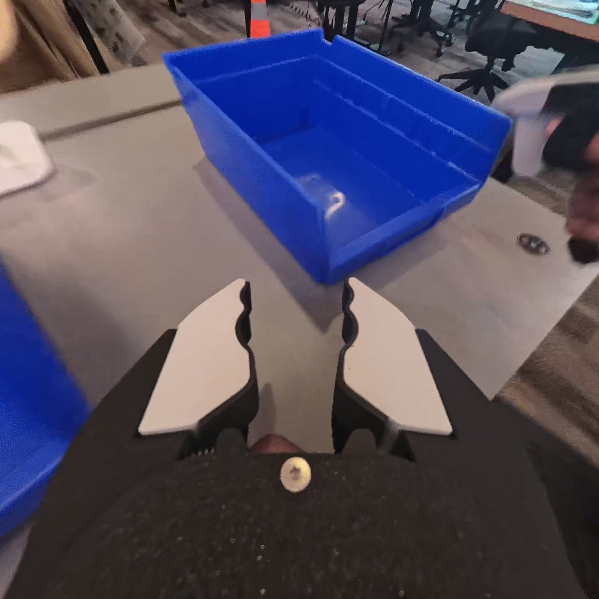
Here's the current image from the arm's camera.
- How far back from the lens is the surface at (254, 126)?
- 36.1 cm
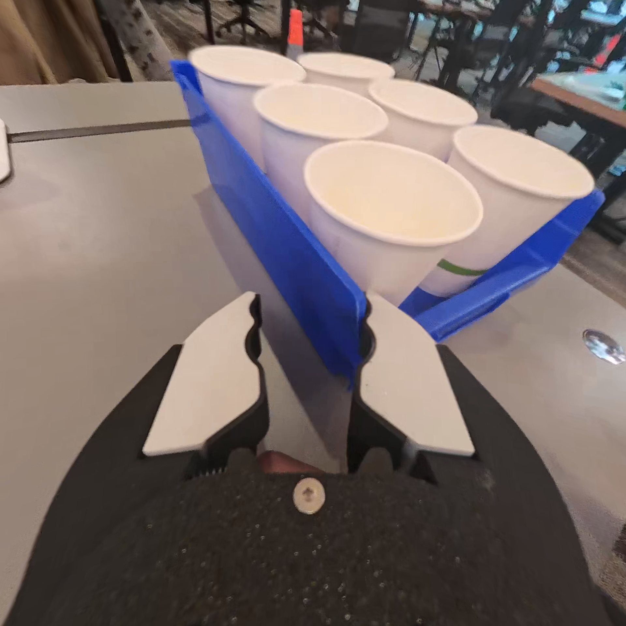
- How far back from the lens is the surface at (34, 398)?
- 15.5 cm
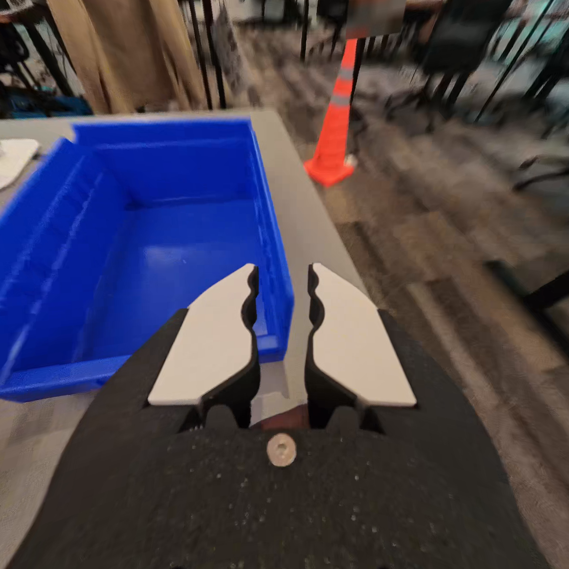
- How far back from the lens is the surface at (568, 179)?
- 182.9 cm
